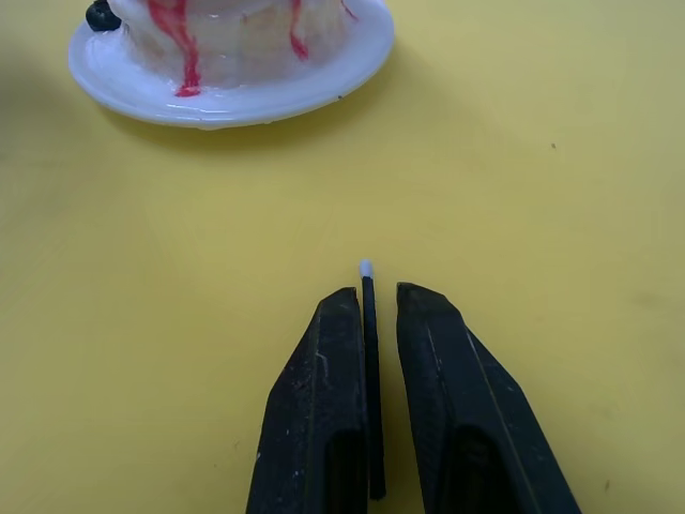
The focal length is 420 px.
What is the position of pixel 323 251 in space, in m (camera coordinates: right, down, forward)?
(-0.005, -0.001, 0.109)

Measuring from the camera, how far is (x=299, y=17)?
0.127 metres

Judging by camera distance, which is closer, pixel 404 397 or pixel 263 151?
pixel 404 397

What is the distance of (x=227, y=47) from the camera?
12.5 centimetres

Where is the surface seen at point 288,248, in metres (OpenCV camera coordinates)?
(-0.014, -0.001, 0.109)

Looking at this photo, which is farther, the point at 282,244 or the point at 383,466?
the point at 282,244

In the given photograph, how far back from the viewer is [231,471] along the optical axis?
7.6cm

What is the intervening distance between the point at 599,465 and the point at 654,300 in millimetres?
46

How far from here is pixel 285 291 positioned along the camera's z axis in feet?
0.331

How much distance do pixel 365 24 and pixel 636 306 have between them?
0.432 ft

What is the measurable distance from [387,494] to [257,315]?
1.81 inches

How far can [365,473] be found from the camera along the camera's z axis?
62 mm

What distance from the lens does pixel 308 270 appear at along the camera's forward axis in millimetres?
105

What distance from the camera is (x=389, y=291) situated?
4.01 inches

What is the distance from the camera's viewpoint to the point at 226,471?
0.076 metres

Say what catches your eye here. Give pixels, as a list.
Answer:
- match (370, 375)

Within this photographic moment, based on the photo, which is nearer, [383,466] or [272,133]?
[383,466]

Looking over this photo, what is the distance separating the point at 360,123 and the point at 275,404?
106mm
